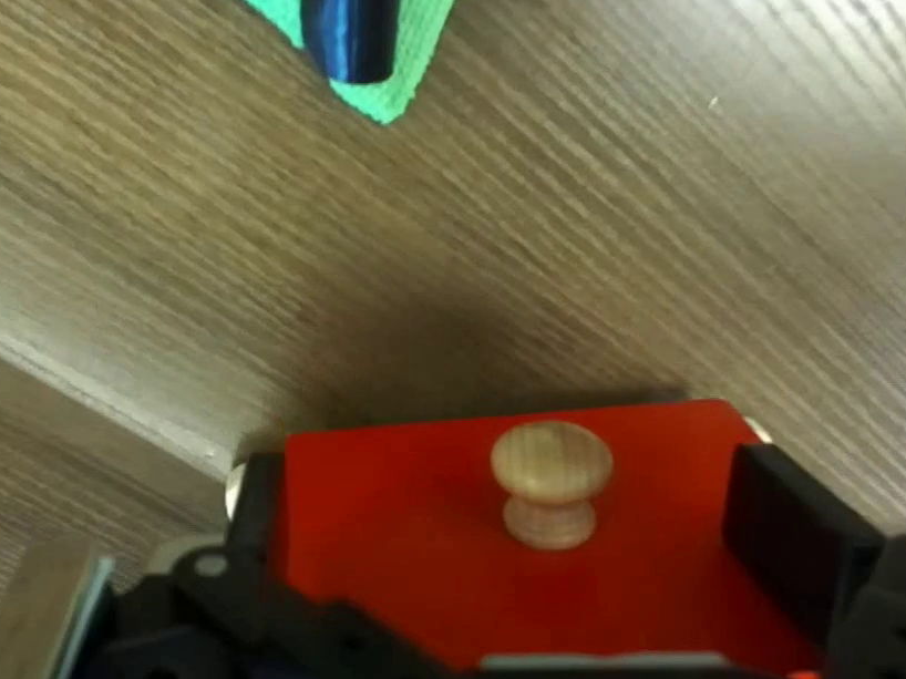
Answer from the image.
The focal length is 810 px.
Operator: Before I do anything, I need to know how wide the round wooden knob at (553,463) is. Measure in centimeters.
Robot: 2 centimeters
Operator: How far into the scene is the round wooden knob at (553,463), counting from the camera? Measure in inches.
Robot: 7 inches
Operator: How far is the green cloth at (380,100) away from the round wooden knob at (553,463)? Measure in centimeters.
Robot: 9 centimeters
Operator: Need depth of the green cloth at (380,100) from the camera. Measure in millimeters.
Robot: 182 millimeters
